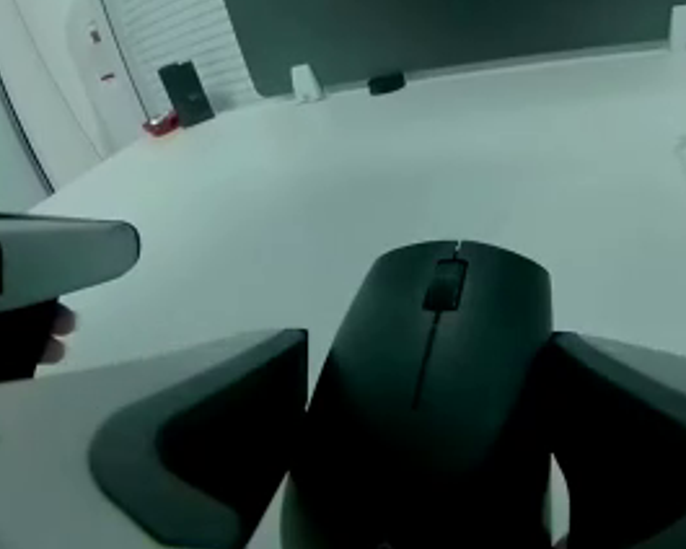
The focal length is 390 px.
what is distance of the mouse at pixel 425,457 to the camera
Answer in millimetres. The z-distance from the camera to the mouse at pixel 425,457 is 92 millimeters.
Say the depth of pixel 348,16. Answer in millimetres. Relative to the camera, pixel 348,16 sits at a depth of 451 millimeters.
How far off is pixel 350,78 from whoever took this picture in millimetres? The distance from the camera to pixel 350,78 is 521 millimeters.
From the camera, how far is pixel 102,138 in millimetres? In camera coordinates, pixel 102,138 has a depth of 1952 millimeters.
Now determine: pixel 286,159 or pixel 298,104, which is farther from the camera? Seen from the camera, of pixel 286,159 and pixel 298,104 the further one is pixel 298,104.
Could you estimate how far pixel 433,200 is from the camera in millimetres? In camera coordinates, pixel 433,200 has a depth of 258 millimeters.
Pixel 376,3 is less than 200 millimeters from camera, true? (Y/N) N
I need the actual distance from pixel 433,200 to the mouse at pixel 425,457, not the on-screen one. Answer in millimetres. A string stretched from pixel 433,200 to the mouse at pixel 425,457 would measure 194 millimeters.
